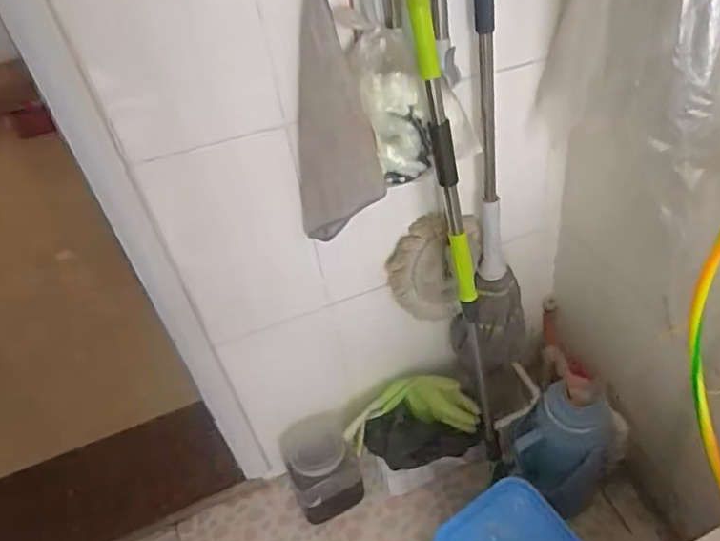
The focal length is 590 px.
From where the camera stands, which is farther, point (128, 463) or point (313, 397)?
point (128, 463)

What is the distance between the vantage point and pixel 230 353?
120.9 cm

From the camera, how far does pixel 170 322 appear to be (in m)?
1.15

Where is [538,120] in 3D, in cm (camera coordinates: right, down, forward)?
(32.4, -27.1, 102.9)

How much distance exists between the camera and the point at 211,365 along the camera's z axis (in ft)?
4.00

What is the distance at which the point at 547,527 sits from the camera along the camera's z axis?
3.423ft

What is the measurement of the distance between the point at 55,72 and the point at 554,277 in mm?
1065

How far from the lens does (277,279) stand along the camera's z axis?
1145mm

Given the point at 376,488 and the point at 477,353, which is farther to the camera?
the point at 376,488

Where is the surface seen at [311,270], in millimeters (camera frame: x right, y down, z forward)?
(-86, -1, 1147)

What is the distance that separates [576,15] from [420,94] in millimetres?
318

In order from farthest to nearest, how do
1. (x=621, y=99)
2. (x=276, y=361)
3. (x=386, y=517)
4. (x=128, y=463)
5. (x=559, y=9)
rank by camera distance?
1. (x=128, y=463)
2. (x=386, y=517)
3. (x=276, y=361)
4. (x=559, y=9)
5. (x=621, y=99)

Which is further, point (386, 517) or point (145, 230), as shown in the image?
point (386, 517)

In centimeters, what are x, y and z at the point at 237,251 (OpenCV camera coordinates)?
(-20.9, -3.5, 109.0)

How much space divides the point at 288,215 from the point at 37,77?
404mm

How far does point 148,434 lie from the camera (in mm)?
1592

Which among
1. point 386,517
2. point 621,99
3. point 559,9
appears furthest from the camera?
point 386,517

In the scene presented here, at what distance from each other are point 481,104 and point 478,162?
0.359 feet

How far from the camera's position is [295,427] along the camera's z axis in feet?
4.59

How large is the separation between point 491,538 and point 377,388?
0.44m

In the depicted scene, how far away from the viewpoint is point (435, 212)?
1.14 m

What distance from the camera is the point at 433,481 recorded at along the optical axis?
140.9 centimetres

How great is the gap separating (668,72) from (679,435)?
84.1 centimetres
